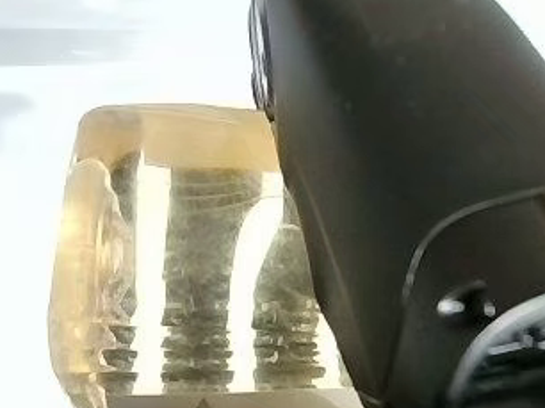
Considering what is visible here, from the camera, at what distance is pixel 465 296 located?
1.90 inches

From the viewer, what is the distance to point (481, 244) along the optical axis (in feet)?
0.16

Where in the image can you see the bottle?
(184, 271)

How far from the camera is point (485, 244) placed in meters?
0.05

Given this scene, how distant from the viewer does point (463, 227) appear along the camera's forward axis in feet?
0.16

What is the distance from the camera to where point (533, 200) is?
0.164 feet

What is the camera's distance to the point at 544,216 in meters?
0.05
